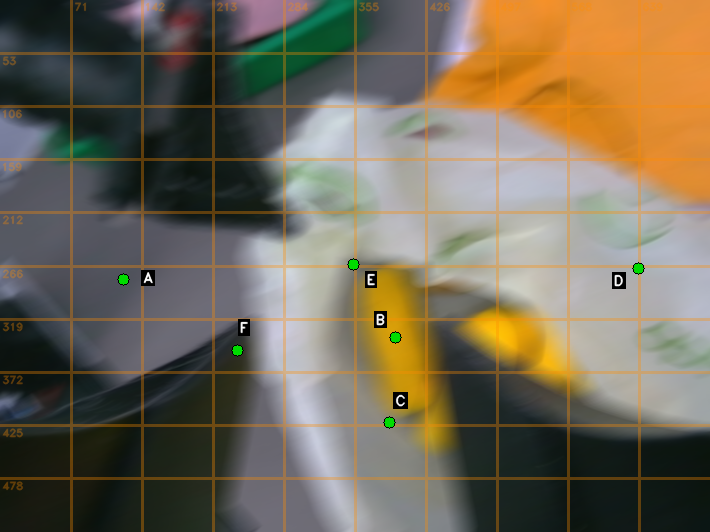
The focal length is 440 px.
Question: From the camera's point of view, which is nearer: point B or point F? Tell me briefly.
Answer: Point F, I think.

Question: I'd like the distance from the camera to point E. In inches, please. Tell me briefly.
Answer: Its depth is about 16.0 in.

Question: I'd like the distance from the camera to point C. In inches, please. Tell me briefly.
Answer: I'd say 13.5 in.

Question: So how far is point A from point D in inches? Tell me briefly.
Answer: That's roughly 19.2 in.

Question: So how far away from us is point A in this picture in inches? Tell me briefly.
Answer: I'd estimate 19.1 in.

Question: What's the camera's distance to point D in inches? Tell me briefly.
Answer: 6.6 in from the camera.

